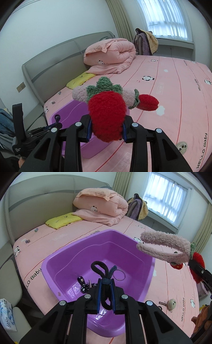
Find the distance between the yellow pillow @ (62, 221) and the small flat clip @ (162, 303). Tell me briefly. Best guess: 107.5 centimetres.
Depth-wise, which is further back, the purple plastic tub @ (53, 261) or the small flat clip @ (162, 303)? Tell me briefly. The small flat clip sits farther back.
Depth to the pink panda-print bed @ (82, 235), please. Tell me briefly. That's 62.8 centimetres.
i need the depth for the spot at pixel (145, 259)
Tell me briefly. Somewhere near 34.4 centimetres.
What's the z-distance of the spot at pixel (44, 235) from the camera? Tell me briefly. Approximately 52.8 centimetres.
